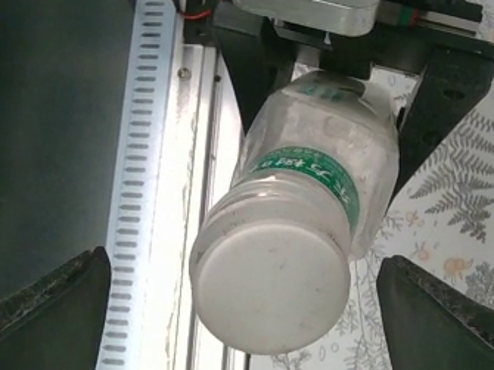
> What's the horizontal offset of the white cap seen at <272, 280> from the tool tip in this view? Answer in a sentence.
Relative to the jaws, the side-to-side position of the white cap seen at <272, 280> is 0.7 centimetres right.
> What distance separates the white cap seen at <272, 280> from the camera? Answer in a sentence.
Seen from the camera, the white cap seen at <272, 280> lies at a depth of 14.0 centimetres.
